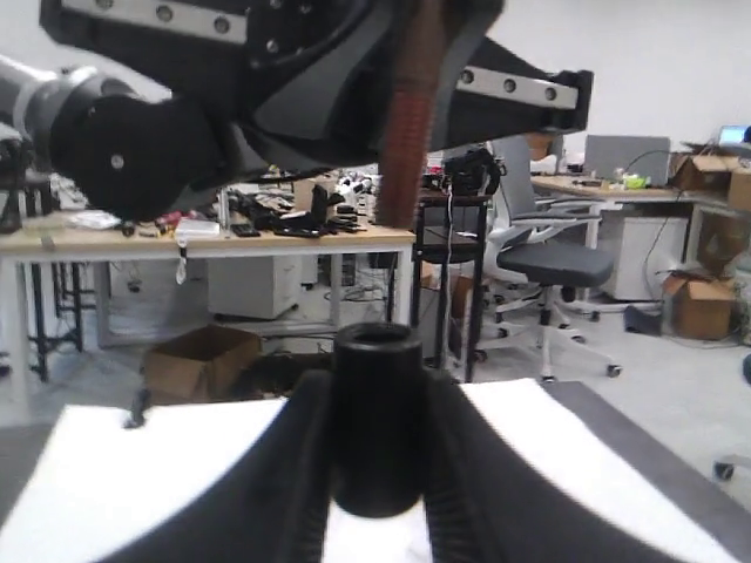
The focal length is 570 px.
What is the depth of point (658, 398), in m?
2.431
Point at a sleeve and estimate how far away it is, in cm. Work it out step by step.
Pixel: (377, 406)
Opposite edges: (379, 323), (379, 517)
Span in pixels = 517 − 323 = 194 px
Actual span ≈ 3.5 cm
Distance = focal length × actual span ÷ span in pixels = 570 × 3.5 ÷ 194 = 10.3 cm
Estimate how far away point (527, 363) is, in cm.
277.3
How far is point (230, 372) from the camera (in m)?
2.120
